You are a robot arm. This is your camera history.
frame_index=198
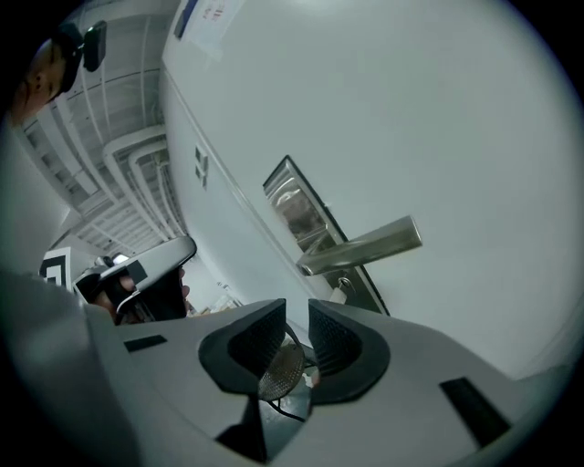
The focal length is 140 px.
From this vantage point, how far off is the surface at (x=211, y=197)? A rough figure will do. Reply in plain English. Seen from the camera, the surface at (x=211, y=197) lies at a depth of 600 mm.
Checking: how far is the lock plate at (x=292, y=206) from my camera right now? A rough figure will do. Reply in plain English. Along the camera's viewing axis, the lock plate at (x=292, y=206) is 193 mm out.
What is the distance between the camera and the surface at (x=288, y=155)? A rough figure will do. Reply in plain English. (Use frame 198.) The camera's distance to the surface at (x=288, y=155) comes out to 165 mm.
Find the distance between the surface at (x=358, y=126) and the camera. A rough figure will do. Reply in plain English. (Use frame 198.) The surface at (x=358, y=126) is at a depth of 106 mm.
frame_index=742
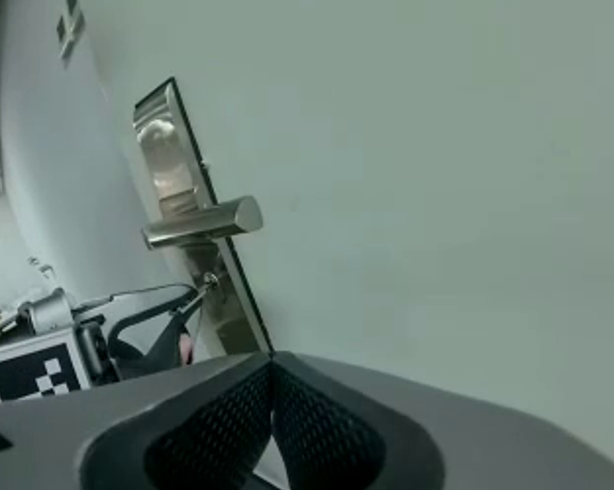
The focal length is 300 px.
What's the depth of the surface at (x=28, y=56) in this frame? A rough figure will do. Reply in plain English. The estimated depth of the surface at (x=28, y=56) from the camera is 663 mm.
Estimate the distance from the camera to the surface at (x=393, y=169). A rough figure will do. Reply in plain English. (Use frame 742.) Relative to the camera, the surface at (x=393, y=169) sits at a depth of 193 mm.
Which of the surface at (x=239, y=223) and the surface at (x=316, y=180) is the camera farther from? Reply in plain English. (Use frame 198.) When the surface at (x=239, y=223) and the surface at (x=316, y=180) are compared by camera distance, the farther is the surface at (x=239, y=223).
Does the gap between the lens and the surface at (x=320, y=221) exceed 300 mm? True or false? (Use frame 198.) False.
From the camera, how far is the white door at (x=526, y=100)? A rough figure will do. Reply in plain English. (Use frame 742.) The white door at (x=526, y=100) lies at roughly 138 mm from the camera.
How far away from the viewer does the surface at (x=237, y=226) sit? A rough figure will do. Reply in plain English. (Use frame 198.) The surface at (x=237, y=226) has a depth from the camera of 551 mm.
